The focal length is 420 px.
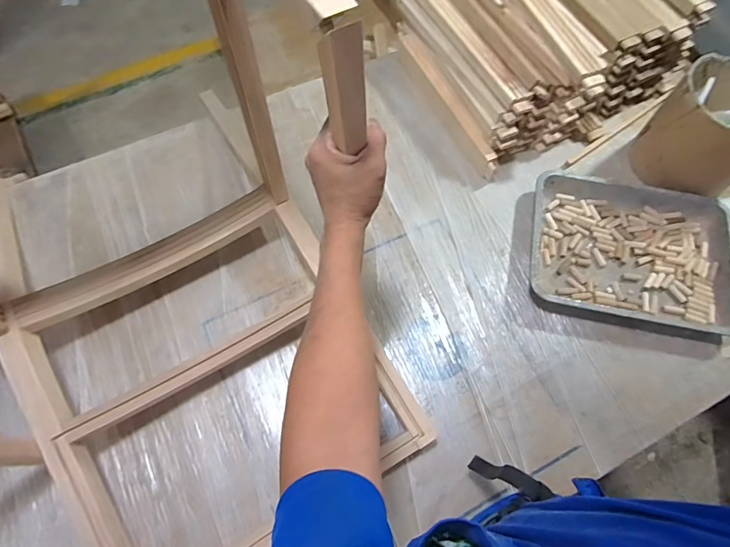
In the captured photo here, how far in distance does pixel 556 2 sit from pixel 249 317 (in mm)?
872

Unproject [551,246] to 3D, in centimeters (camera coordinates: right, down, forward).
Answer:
(36.9, -5.1, 81.6)

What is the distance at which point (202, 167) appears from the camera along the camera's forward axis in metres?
0.920

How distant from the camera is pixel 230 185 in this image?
91.0 cm

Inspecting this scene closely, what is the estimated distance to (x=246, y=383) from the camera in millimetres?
730

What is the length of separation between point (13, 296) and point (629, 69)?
124.8 cm

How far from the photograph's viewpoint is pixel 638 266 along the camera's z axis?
801 millimetres

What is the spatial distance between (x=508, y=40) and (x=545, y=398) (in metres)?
0.696

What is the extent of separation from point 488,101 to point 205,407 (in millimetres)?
767

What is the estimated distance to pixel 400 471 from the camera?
26.15 inches

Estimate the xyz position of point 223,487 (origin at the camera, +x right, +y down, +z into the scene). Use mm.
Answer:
(-220, 337, 660)

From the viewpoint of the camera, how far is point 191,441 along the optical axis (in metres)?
0.688

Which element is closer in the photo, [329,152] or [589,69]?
[329,152]

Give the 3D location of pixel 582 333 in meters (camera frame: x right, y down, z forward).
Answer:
(0.404, 0.112, 0.753)

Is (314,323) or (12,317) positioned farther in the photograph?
(12,317)

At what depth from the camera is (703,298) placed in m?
0.764

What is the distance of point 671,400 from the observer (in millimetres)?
693

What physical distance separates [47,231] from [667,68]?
1.383m

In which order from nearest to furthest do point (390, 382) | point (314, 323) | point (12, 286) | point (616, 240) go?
1. point (314, 323)
2. point (390, 382)
3. point (12, 286)
4. point (616, 240)

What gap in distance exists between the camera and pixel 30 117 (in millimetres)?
2053

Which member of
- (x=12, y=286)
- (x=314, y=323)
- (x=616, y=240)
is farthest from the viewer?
(x=616, y=240)

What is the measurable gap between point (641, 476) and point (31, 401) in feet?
5.418

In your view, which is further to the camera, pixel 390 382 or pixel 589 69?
pixel 589 69
